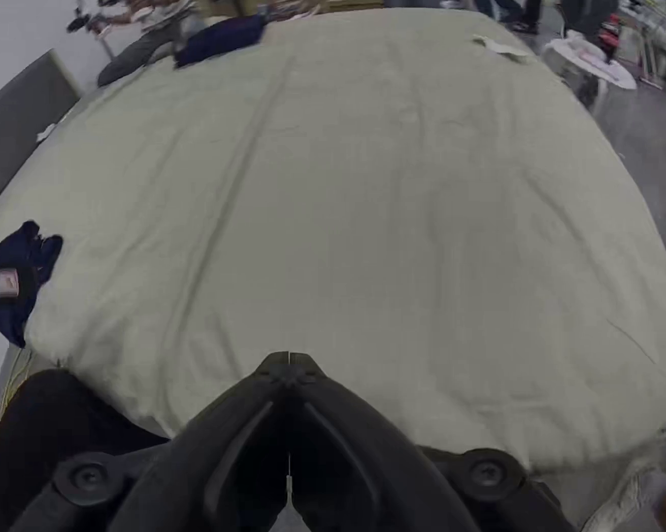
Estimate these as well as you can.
which of point [234, 64] and point [484, 101] does the camera see from farther away
Point [234, 64]
Not the pixel distance, the real one: how far is point [163, 338] from point [421, 63]?
0.615 metres
What is the depth value of point [421, 293]?
0.250 metres
does point [208, 306] sit further than 0.36 metres away from the lens
(Y/N)
N
For this photo, is point [421, 63] or point [163, 338] closer to the camera?
Point [163, 338]
How far is point [398, 61] from me, looking through this camera?
0.465 metres
